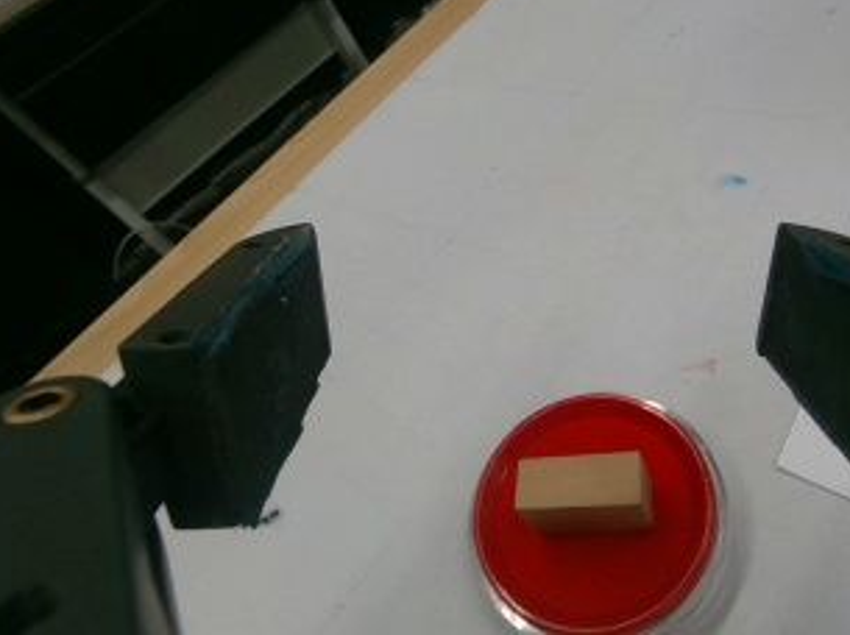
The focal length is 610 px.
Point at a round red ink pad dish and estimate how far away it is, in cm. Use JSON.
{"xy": [617, 583], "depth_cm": 16.8}
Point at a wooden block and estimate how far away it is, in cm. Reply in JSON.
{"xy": [583, 491], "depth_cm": 16.4}
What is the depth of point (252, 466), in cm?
7.9
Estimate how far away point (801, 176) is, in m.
0.254
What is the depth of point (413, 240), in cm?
31.9
